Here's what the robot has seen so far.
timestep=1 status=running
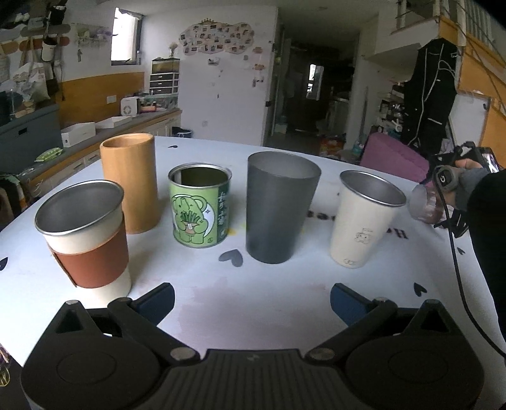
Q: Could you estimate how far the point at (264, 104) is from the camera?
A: Somewhere near 2.42m.
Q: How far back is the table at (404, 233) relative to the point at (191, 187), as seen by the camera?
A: I'd say 0.12m.
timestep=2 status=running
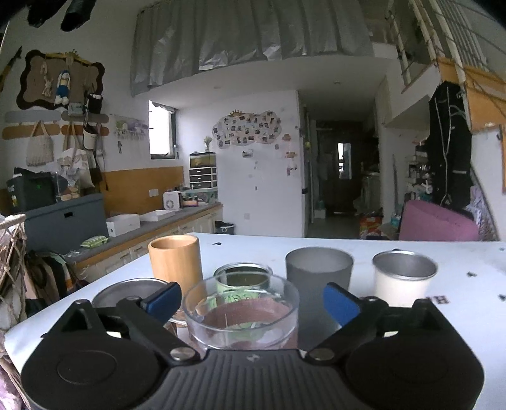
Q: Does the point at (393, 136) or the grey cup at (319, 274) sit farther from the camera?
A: The point at (393, 136) is the more distant one.
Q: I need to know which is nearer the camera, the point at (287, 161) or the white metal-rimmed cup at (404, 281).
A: The white metal-rimmed cup at (404, 281) is the nearer one.
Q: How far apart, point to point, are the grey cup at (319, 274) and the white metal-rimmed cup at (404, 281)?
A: Just about 0.09m.
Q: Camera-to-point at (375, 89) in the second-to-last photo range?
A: I'd say 1.94m.
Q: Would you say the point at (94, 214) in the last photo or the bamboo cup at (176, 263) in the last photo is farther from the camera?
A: The point at (94, 214) in the last photo is more distant.
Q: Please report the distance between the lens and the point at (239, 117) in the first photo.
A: 2.55m.
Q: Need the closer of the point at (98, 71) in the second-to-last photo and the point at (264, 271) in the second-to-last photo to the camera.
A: I'd say the point at (264, 271) in the second-to-last photo.
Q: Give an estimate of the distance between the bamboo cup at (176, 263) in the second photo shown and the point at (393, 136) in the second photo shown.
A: Around 2.74m.
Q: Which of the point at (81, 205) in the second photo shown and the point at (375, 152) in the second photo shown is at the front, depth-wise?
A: The point at (81, 205) in the second photo shown is the nearer one.
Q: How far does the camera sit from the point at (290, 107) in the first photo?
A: Maybe 3.84m.
